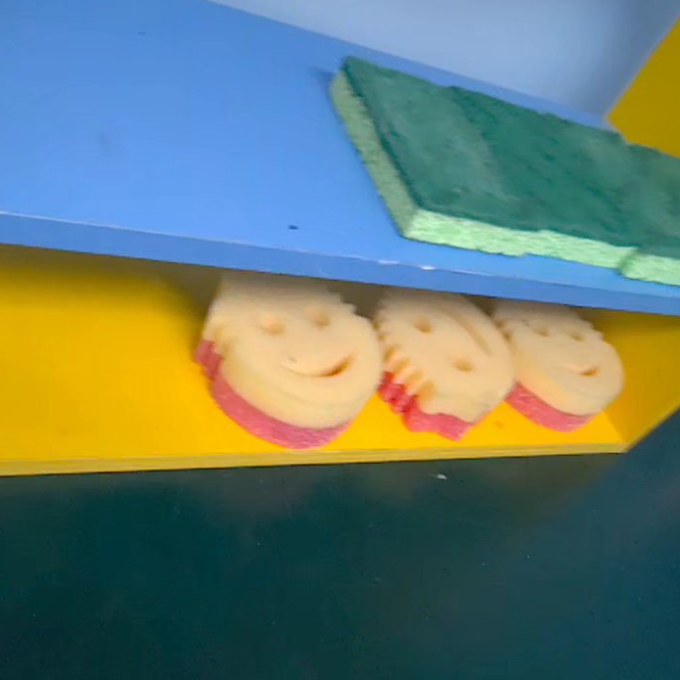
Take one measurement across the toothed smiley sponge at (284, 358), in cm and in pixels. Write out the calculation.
Real size: about 9.6 cm
Opposite edges: (206, 319), (368, 400)
Size in pixels = sqrt((368 - 206)^2 + (400 - 319)^2) = 181 px
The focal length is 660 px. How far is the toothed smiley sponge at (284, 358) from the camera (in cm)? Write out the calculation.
Depth = focal length * real size / size in pixels = 660 * 9.6 / 181 = 35.0 cm
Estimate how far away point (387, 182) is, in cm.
28.8
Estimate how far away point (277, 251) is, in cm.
24.2
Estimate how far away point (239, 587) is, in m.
0.316
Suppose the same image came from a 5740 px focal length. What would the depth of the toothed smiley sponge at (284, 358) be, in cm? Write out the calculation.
Depth = focal length * real size / size in pixels = 5740 * 9.6 / 181 = 304.4 cm
